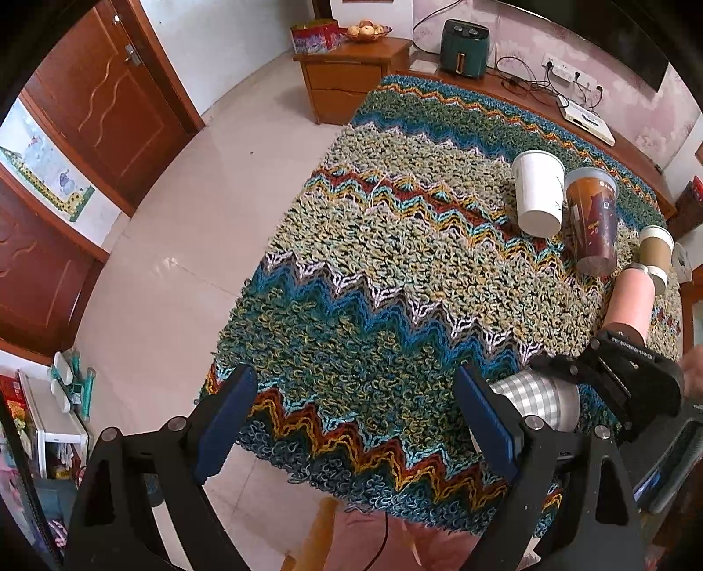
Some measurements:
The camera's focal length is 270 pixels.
Is it the glossy pale tiled floor at pixel (167,246) or the white cup at pixel (539,199) that's farther from the camera?
=> the glossy pale tiled floor
Is it the spot at pixel (443,77) or the zigzag rug at pixel (374,272) that's farther from the camera?
=> the spot at pixel (443,77)
Is it the spot at pixel (266,302) or the spot at pixel (255,223) that's farther from the camera?
=> the spot at pixel (255,223)
Is it the spot at pixel (331,491) or the spot at pixel (331,180) that's farther from the camera?
=> the spot at pixel (331,180)
Is it the spot at pixel (273,92) or the spot at pixel (168,430) that's farther from the camera?
=> the spot at pixel (273,92)
Give the 3D distance separating the glossy pale tiled floor at pixel (167,246) and the zigzag rug at pixel (374,272).
=> 1362 mm
